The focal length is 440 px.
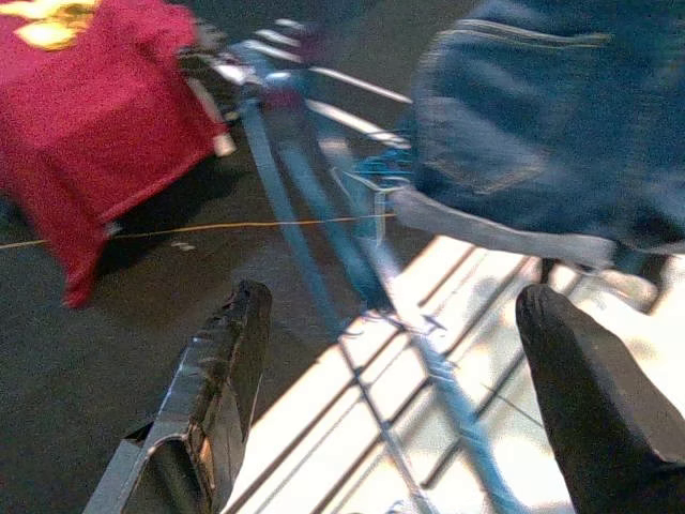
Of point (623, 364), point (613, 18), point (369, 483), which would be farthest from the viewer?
point (369, 483)

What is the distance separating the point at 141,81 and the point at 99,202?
316mm

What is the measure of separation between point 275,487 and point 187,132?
86.9cm

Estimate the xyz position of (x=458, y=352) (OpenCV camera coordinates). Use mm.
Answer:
(249, 218, 967)

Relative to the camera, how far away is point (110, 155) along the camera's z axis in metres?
1.027

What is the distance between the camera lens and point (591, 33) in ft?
0.901

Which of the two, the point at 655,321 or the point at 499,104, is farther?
the point at 655,321

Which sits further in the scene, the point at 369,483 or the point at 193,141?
the point at 193,141

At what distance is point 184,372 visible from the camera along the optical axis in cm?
7.2

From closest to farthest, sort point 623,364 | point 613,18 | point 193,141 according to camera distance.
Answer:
point 623,364
point 613,18
point 193,141

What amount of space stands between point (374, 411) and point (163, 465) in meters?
0.902

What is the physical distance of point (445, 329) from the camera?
3.292 feet

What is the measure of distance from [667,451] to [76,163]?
3.863ft

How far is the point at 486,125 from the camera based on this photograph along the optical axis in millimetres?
330

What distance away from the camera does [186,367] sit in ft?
0.238

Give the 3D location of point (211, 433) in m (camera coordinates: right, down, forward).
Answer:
(-0.021, 0.028, 0.067)

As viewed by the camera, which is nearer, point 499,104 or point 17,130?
point 499,104

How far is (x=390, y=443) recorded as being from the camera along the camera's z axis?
0.865 m

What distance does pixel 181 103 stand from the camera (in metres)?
1.104

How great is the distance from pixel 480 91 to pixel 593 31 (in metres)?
0.076

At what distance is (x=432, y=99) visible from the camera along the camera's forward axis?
0.328 m

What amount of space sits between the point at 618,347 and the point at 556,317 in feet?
0.044

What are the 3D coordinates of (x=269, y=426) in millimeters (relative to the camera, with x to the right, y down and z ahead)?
(-165, 368, 927)
